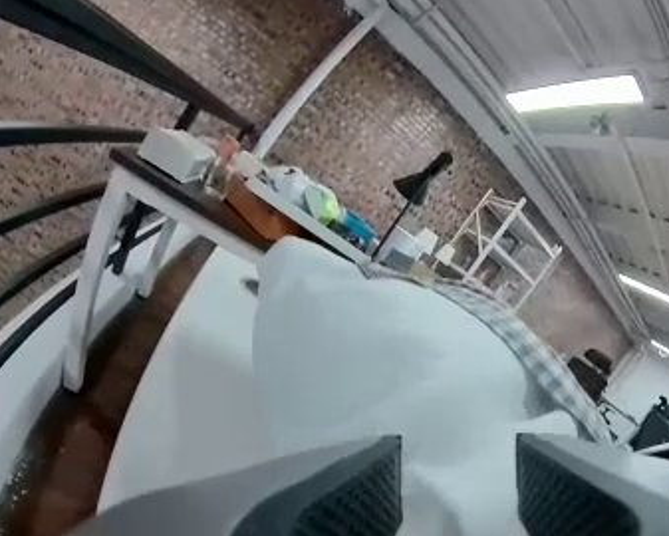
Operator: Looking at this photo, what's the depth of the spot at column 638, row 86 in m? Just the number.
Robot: 0.9
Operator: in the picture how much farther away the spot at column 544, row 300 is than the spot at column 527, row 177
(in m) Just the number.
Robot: 0.7
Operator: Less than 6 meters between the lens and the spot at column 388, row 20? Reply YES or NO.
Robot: YES
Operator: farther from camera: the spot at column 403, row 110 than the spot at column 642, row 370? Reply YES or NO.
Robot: NO
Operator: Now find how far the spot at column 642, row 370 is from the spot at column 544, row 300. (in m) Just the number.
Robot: 2.6
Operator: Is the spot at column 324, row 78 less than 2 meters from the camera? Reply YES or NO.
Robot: NO
